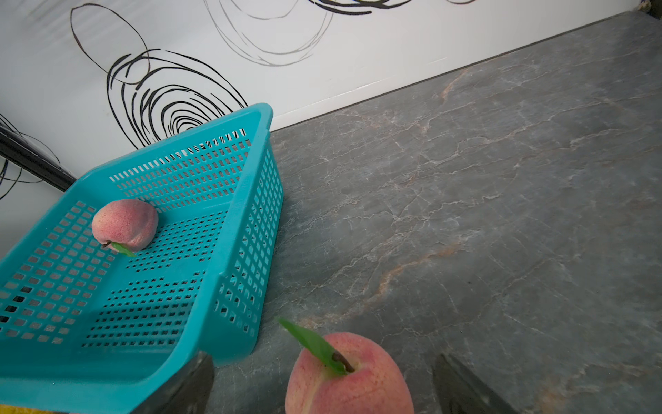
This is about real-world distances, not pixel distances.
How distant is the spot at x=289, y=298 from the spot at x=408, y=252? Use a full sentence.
As the crow flies, the spot at x=408, y=252 to the spot at x=289, y=298 is 123 mm.
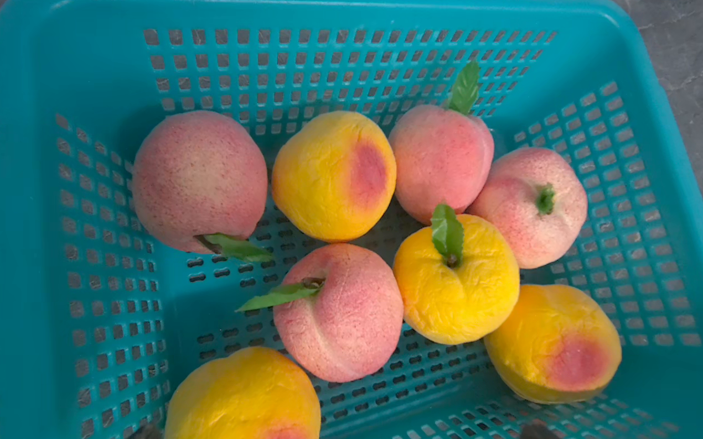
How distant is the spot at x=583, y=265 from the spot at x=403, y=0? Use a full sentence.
As the crow flies, the spot at x=403, y=0 to the spot at x=583, y=265 is 220 mm.
